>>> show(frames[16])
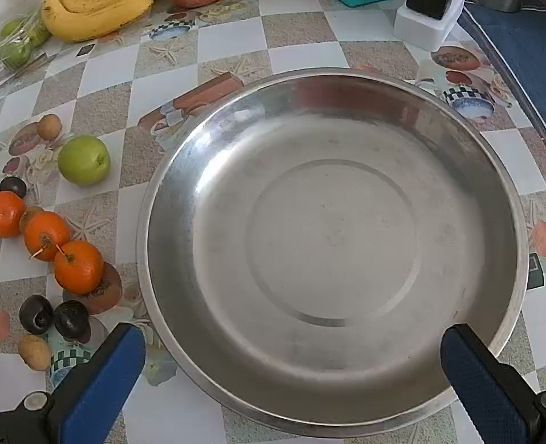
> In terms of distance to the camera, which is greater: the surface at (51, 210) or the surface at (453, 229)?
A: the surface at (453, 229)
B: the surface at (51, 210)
B
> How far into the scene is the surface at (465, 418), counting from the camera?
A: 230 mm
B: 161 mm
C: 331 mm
B
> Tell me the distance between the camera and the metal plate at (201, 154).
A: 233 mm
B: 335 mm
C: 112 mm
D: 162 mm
A
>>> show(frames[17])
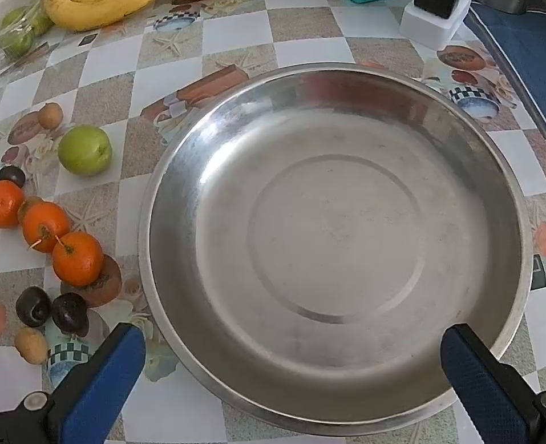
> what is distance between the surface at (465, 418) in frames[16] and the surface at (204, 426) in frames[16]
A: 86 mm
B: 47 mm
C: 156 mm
C
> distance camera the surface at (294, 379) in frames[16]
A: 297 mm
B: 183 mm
B
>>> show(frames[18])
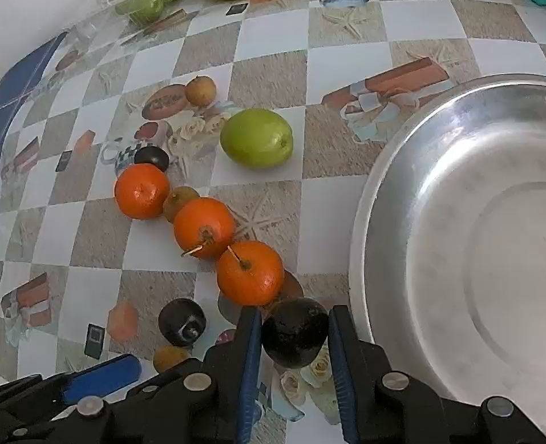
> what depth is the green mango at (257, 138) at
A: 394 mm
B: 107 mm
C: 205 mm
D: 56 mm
C
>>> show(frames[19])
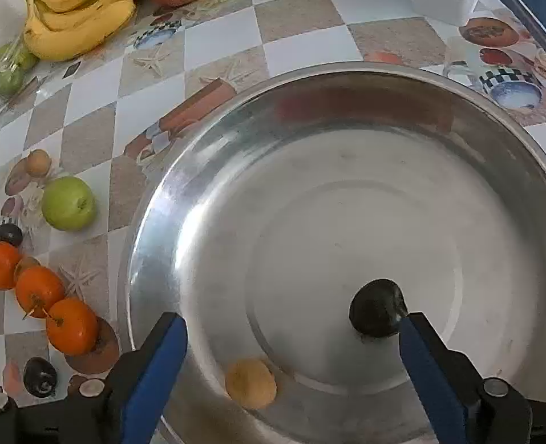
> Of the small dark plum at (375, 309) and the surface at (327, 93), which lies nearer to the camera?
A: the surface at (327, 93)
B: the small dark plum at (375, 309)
B
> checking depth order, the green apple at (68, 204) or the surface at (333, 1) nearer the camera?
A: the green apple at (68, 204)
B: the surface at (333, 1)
A
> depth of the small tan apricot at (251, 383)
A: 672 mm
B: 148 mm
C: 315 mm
B
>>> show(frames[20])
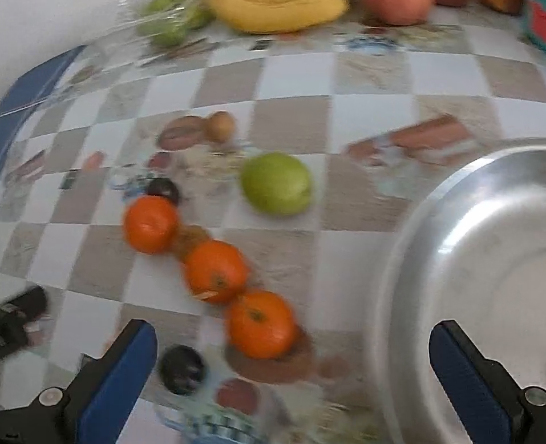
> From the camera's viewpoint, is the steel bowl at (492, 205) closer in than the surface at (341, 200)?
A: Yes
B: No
A
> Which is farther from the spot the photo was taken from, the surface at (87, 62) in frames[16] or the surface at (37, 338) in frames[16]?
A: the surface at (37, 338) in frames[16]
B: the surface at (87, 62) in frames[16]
B
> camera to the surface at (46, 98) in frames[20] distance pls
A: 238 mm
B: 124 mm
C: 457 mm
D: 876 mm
C
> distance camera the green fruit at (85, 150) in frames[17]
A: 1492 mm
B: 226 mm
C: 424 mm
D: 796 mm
B
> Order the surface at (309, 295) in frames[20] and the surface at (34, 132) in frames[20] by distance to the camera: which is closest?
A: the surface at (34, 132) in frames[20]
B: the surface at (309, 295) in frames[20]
B
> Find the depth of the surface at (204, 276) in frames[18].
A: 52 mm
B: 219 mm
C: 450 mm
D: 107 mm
B
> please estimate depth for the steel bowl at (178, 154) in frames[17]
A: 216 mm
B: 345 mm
A
